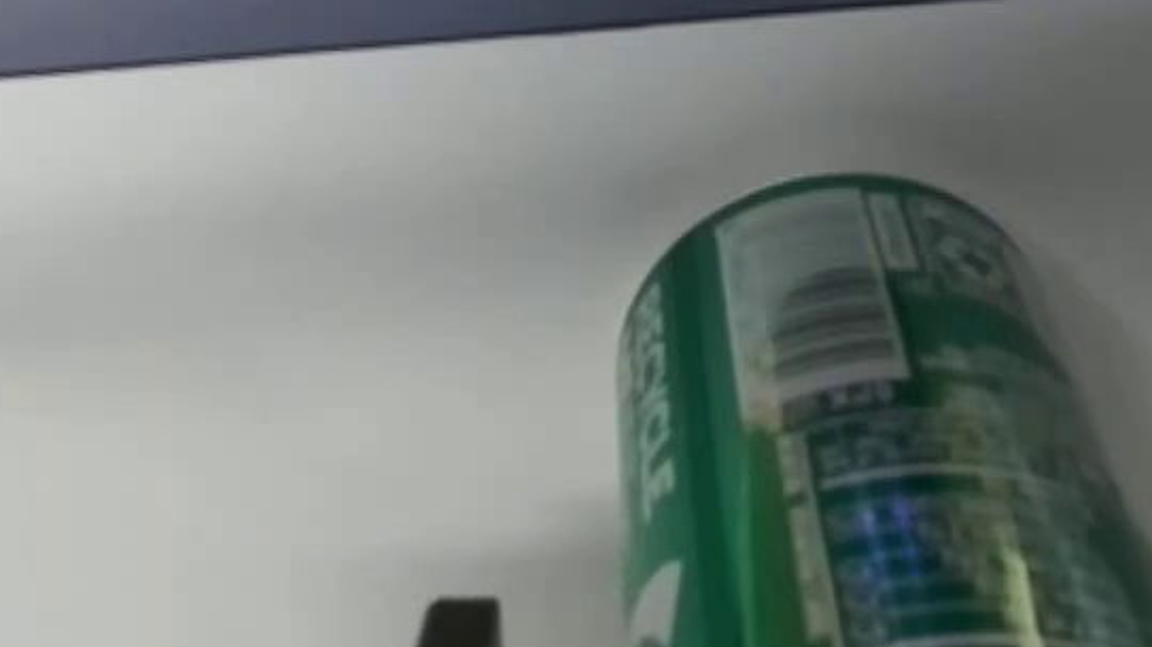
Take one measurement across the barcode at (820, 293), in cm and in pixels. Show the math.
True size ≈ 1.6 cm
Edges: (735, 314), (881, 279)
Size in pixels = √((881 - 735)² + (314 - 279)²) = 150 px
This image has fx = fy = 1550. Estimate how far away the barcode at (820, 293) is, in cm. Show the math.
Distance from the camera = focal length × true size / size in pixels = 1550 × 1.6 / 150 = 16.5 cm
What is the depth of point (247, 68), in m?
0.182
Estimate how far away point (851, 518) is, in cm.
14.2
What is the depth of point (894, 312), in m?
0.164
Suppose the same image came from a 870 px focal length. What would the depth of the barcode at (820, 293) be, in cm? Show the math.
Distance from the camera = focal length × true size / size in pixels = 870 × 1.6 / 150 = 9.3 cm
